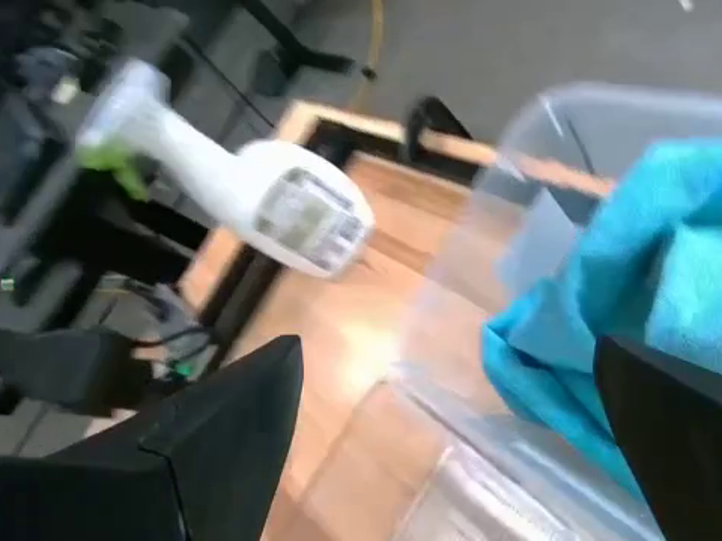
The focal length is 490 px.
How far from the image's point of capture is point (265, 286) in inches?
23.54

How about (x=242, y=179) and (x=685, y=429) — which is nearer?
(x=685, y=429)

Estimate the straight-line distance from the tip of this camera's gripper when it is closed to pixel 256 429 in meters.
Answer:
0.046

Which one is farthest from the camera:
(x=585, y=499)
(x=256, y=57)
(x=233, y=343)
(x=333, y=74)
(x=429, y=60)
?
(x=256, y=57)

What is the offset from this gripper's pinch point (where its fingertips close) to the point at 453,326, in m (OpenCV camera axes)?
(0.032, 0.013, 0.168)

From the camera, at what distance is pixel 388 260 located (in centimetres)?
49.2

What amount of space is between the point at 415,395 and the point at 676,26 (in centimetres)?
162.6

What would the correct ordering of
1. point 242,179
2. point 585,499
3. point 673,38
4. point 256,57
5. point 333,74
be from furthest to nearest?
point 256,57 > point 333,74 > point 673,38 > point 242,179 > point 585,499

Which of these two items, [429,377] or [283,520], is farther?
[283,520]

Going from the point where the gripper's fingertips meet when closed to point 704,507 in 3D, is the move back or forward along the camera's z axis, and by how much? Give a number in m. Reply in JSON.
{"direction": "back", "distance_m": 0.039}

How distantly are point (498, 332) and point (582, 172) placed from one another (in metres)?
0.108

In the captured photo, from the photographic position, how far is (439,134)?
1.667 ft

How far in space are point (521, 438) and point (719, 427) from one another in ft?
0.588

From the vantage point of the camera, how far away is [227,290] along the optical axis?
624 mm

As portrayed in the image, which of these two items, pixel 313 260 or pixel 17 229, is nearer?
pixel 313 260

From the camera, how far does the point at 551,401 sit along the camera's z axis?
0.817 ft

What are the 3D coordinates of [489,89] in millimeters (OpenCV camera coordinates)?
(459, -645, 1713)

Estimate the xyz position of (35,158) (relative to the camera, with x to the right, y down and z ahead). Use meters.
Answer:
(-0.493, -0.171, 0.791)

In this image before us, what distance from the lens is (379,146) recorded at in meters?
0.562

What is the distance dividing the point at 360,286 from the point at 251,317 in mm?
161

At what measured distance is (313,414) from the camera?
47.5 centimetres

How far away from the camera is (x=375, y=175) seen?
55.6 centimetres

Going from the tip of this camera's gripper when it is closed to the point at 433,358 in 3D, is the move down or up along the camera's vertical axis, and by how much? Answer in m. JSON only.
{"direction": "down", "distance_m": 0.030}

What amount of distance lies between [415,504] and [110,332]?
35.2cm

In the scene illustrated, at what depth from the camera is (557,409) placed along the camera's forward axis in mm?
246

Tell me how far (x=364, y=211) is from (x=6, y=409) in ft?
2.498

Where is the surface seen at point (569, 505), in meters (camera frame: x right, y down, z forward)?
(0.081, 0.092, 0.183)
